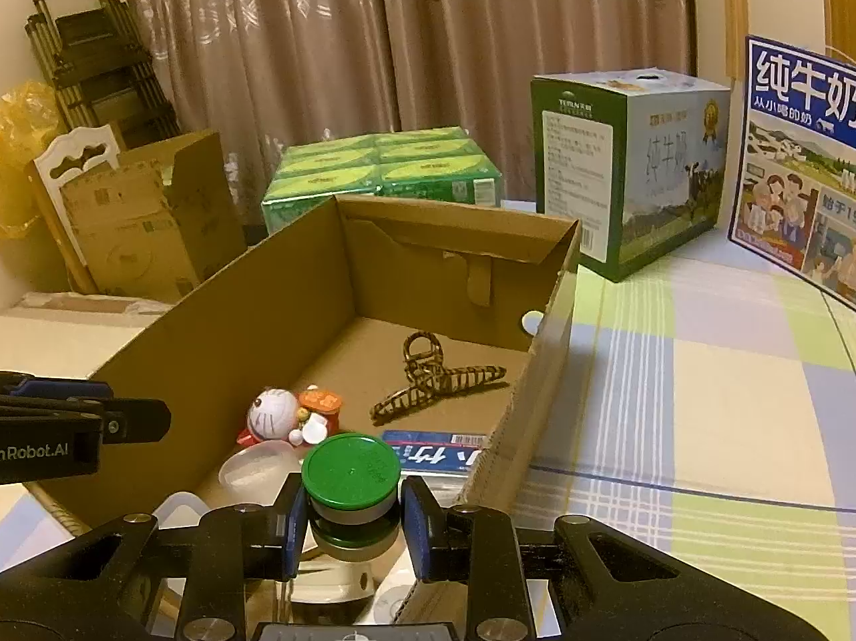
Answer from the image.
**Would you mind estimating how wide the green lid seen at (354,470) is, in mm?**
approx. 27 millimetres

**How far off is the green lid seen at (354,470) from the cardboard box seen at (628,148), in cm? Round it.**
approx. 42 centimetres

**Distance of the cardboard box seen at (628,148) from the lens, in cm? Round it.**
approx. 38 centimetres

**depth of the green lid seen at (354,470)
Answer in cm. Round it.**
approx. 13 centimetres

